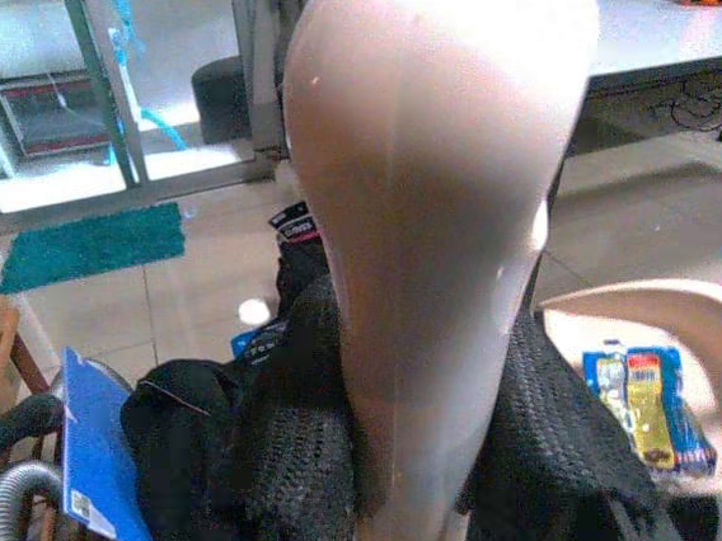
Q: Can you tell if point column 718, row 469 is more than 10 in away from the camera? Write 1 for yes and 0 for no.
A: 1
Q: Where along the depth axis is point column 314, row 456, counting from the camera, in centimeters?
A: 5.7 cm or so.
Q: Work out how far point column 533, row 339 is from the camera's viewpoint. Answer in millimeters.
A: Estimated at 65 mm.
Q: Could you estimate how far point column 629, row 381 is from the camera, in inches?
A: It's roughly 22.2 in from the lens.
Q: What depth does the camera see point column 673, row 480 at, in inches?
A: Point column 673, row 480 sits about 19.8 in away.
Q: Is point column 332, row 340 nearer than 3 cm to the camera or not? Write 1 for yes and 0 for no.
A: 0
